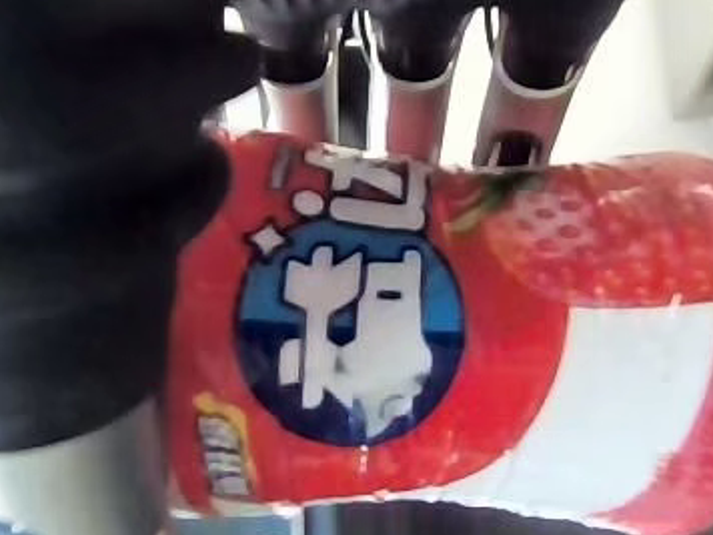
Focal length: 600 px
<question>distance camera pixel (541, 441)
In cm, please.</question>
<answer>8.8</answer>
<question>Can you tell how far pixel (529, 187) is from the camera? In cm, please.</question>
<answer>10.0</answer>
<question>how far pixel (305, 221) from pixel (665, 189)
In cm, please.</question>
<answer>5.6</answer>
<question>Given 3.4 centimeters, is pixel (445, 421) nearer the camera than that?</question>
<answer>no</answer>
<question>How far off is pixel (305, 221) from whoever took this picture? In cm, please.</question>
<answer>9.1</answer>
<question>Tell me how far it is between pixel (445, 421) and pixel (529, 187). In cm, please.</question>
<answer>4.0</answer>
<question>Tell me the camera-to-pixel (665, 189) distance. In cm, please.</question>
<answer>9.9</answer>
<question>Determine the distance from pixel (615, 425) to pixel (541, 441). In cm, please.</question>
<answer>1.0</answer>
